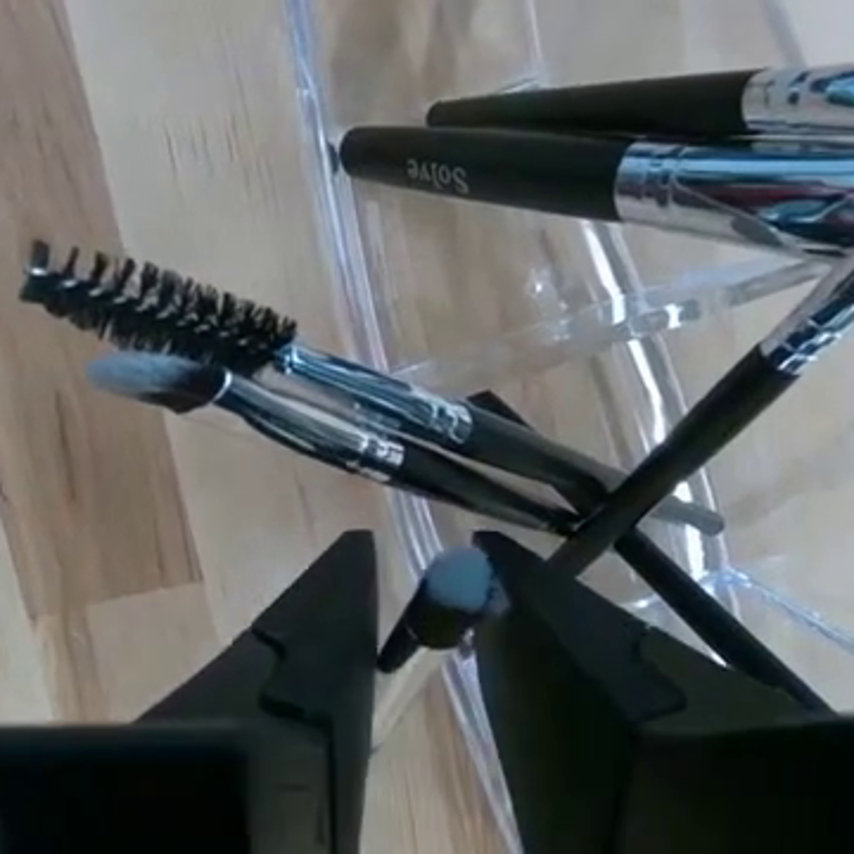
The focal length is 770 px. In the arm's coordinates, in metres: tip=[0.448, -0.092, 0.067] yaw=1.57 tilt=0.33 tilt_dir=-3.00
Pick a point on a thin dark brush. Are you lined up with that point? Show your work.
Thin dark brush: at (459, 584)
Going straight down, the gripper lands at: (421, 500)
Error right in the picture: about 0.003 m
Error up in the picture: about 0.000 m
Picture right, in the arm's axes = (cos(yaw), sin(yaw)) = (cos(1.57), sin(1.57)) = (0.001, 1.000)
Picture up, in the arm's axes = (-sin(yaw), cos(yaw)) = (-1.000, 0.001)
Move = error right * picture right + error up * picture up = 0.003 * (0.001, 1.000) + 0.000 * (-1.000, 0.001) = (0.000, 0.003) m
Goal = tip + move = (0.448, -0.092) + (0.000, 0.003) = (0.448, -0.089) m
Length of the move = sqrt(0.000^2 + 0.003^2) = 0.003 m
Lined up (within 0.02 m)? 0.003 < 0.02, so yes
